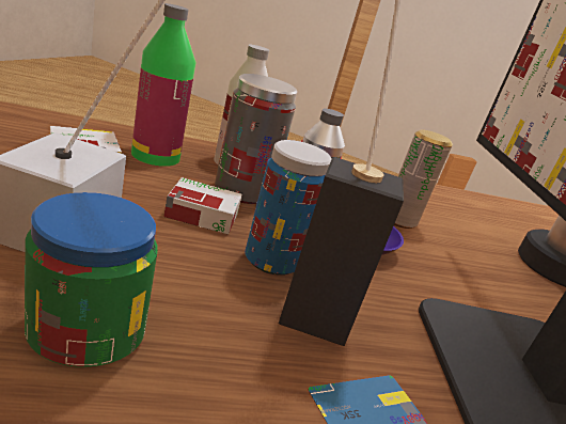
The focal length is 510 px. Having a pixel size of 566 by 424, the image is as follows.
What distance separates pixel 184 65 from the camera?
0.665 metres

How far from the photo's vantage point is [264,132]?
63.1 cm

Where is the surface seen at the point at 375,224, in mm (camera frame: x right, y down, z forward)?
(74, 11, 407)

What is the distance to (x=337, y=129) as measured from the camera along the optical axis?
2.279ft

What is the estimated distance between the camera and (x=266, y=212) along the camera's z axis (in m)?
0.510

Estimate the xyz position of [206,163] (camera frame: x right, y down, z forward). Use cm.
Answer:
(-11.5, -7.2, 76.6)

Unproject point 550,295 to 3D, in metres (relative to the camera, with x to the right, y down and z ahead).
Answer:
(0.351, 0.110, 0.665)

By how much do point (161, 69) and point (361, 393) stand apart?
46.7 cm

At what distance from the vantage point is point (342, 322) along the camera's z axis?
448 mm

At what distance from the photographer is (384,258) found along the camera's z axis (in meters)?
0.637

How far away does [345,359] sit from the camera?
44.4cm

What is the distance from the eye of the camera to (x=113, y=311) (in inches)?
13.48

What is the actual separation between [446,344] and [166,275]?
0.281 m

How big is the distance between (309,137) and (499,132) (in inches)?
9.36

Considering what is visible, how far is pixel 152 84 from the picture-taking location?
2.191ft

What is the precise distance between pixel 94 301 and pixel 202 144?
0.531 meters
